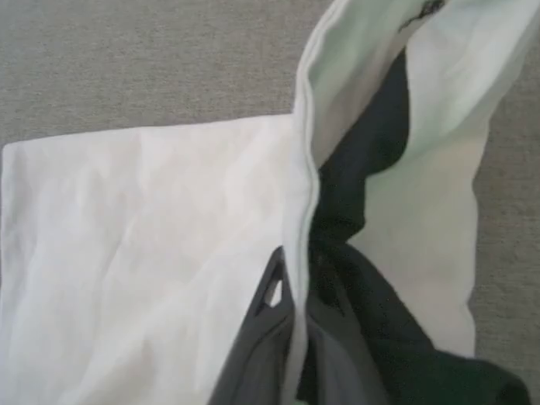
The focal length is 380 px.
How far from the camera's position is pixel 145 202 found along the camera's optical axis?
0.217 meters

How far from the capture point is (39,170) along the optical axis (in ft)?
0.832

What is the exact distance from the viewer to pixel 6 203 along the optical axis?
0.254 metres

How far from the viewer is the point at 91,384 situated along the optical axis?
0.186 meters

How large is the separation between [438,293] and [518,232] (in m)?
0.051

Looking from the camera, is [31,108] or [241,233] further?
[31,108]

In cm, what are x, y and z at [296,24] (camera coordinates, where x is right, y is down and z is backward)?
(1.6, -10.8, -23.3)

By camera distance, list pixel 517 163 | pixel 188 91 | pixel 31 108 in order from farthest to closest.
pixel 31 108 > pixel 188 91 > pixel 517 163

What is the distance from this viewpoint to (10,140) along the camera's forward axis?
0.276 m

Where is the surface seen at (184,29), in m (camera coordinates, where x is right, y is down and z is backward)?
(-0.058, -0.116, -0.264)

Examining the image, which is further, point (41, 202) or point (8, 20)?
point (8, 20)

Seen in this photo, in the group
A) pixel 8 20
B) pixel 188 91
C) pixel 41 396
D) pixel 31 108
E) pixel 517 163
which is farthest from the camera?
pixel 8 20

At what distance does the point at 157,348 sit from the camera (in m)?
0.179

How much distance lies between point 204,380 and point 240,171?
0.102m

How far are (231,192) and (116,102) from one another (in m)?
0.112

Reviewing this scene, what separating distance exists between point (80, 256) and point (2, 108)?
0.154 meters

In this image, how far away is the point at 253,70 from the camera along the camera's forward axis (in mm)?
231

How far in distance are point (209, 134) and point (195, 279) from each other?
8.3cm

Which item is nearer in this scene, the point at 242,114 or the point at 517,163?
the point at 517,163

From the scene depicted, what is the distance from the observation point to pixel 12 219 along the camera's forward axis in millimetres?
248

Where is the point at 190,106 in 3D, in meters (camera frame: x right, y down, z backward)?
(-0.048, -0.057, -0.235)

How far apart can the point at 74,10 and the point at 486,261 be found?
1.124ft

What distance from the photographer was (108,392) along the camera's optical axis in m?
0.183
